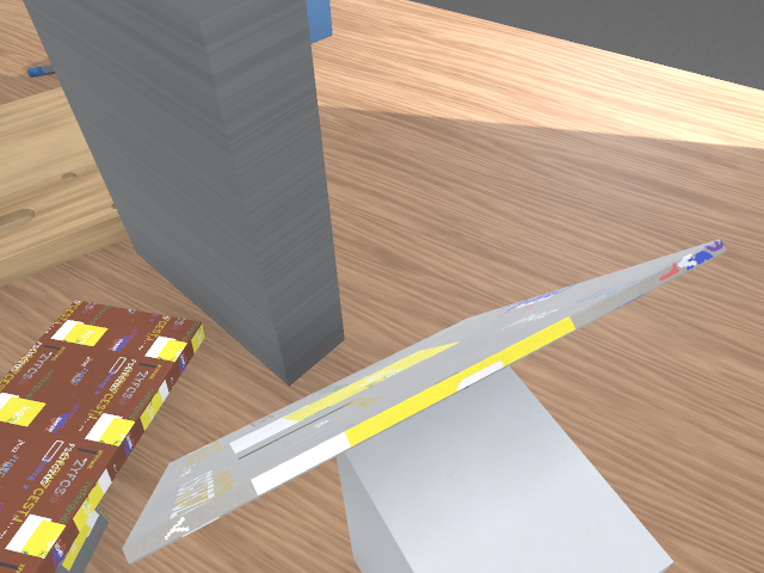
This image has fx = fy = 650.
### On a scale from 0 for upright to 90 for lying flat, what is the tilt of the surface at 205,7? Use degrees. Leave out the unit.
90

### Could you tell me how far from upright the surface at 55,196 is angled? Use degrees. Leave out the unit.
90

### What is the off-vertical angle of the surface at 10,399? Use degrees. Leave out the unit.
79

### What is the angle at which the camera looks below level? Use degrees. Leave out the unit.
49

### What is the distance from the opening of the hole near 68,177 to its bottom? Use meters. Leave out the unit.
0.004

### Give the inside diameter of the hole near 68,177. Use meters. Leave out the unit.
0.011

